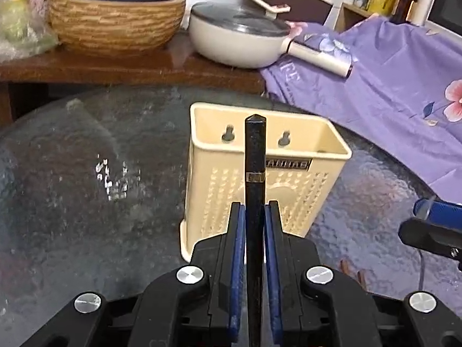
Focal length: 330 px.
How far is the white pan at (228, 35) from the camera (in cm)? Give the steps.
Physical size ≈ 44.1 cm
Opposite edges: (188, 25), (351, 65)
Size in pixels = √((351 - 188)² + (65 - 25)²) = 168 px
Distance from the camera = focal length · physical size / size in pixels = 330 · 44.1 / 168 = 86.6 cm
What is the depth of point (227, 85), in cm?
82.8
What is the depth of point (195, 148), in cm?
25.7
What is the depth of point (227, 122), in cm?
32.7
